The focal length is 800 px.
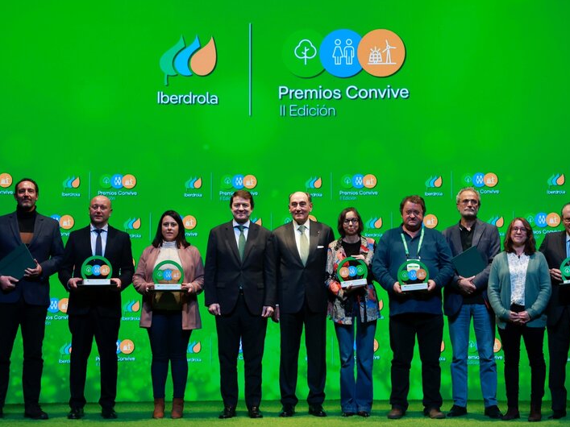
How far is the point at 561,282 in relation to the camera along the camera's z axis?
5.38 metres

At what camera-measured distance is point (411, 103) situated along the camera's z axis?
6877 mm

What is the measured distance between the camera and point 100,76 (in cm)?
687

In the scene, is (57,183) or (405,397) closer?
(405,397)

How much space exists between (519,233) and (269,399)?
2648mm

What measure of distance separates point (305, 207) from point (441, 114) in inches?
76.7

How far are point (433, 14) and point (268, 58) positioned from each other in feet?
4.86

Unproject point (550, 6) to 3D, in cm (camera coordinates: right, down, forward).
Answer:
(230, -180, 691)

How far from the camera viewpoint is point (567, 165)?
6810mm

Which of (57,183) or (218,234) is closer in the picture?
(218,234)

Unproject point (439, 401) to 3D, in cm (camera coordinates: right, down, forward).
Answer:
(106, 129, 549)

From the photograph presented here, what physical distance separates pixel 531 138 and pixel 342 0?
6.63ft

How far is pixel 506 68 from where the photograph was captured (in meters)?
6.88

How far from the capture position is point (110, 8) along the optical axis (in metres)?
6.91

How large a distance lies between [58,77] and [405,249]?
3393 mm

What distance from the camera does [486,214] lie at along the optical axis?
678 centimetres

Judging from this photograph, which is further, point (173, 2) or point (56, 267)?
point (173, 2)

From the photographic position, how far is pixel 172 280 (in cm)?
541

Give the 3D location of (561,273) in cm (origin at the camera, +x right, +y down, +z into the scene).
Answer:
(185, 40, 531)

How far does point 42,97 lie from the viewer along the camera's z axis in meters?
6.84

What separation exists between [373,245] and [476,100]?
1.99 m
